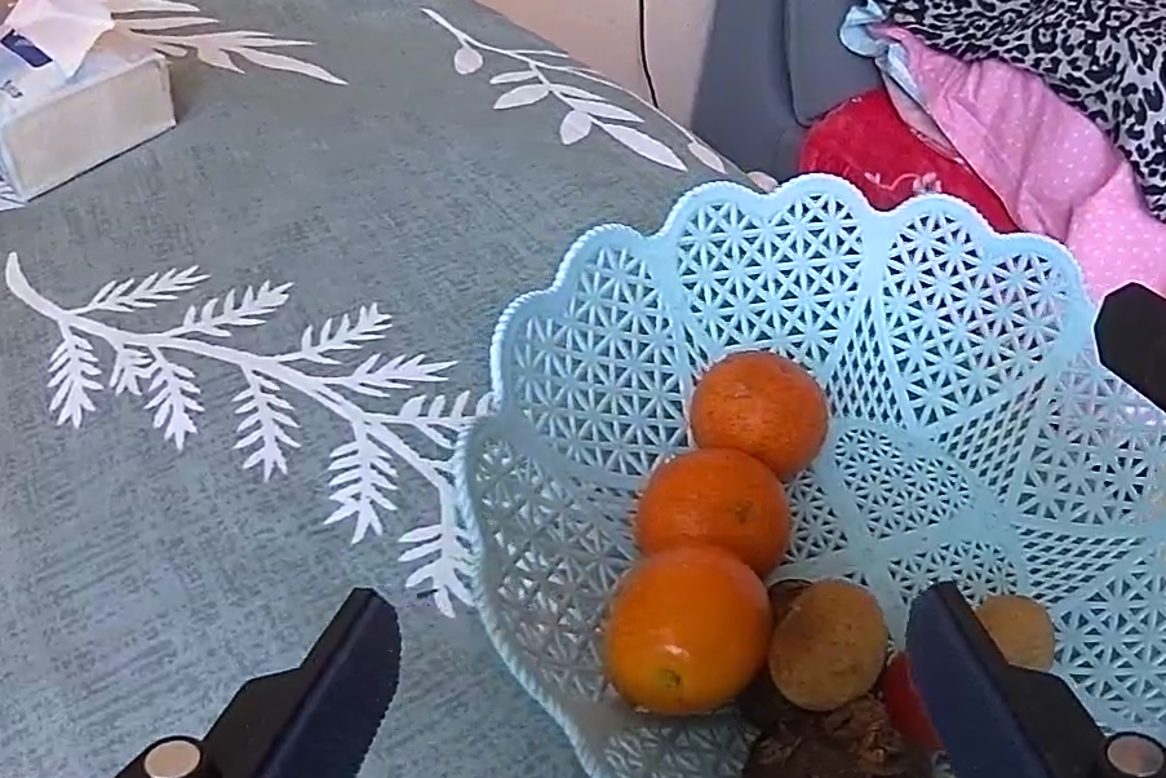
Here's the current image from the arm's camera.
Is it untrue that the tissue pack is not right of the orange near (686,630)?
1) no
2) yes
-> 1
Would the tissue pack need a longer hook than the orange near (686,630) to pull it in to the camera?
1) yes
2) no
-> 1
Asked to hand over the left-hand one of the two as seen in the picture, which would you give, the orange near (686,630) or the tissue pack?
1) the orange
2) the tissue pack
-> 2
